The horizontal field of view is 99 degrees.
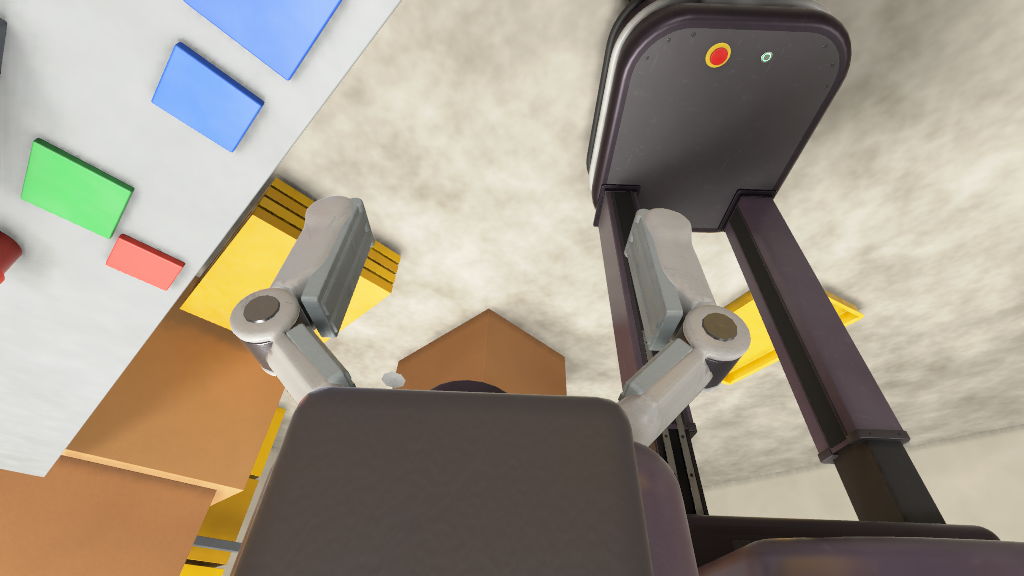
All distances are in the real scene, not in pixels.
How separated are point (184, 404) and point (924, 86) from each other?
2.577 metres

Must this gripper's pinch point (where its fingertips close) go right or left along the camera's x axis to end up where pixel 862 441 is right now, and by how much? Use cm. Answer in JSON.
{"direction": "right", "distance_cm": 58.4}

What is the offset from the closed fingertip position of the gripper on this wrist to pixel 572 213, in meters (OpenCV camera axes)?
(0.218, -0.246, 1.436)

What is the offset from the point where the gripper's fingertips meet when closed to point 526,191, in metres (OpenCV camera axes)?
(0.052, -0.309, 1.369)

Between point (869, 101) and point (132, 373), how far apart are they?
251.6 cm

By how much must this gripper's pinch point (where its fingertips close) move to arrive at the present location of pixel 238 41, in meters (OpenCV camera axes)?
(-0.206, -0.172, 0.218)

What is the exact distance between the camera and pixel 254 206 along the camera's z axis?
149.5 centimetres

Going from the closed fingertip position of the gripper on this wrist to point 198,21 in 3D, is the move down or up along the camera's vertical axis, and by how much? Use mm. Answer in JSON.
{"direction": "up", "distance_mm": 185}

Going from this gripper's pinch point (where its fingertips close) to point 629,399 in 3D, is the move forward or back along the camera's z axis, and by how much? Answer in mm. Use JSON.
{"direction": "back", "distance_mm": 38}

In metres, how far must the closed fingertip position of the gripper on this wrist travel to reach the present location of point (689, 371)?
0.061

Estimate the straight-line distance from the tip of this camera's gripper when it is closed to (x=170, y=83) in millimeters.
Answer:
400

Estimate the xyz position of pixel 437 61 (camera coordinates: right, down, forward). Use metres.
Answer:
(-0.199, -0.605, 1.172)

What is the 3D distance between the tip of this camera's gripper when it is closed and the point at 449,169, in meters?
1.376

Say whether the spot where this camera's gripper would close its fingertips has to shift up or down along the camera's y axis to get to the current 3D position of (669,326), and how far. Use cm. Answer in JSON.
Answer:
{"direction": "down", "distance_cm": 2.6}

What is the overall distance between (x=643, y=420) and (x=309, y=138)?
4.971 ft

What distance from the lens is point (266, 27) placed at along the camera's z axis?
0.329 m

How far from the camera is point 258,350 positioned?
88 millimetres

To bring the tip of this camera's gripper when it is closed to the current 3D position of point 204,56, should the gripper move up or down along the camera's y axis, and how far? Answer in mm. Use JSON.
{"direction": "up", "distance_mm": 169}

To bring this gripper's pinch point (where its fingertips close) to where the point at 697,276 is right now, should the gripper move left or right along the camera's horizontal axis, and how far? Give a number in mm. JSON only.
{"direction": "right", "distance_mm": 45}

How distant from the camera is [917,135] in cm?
129.4
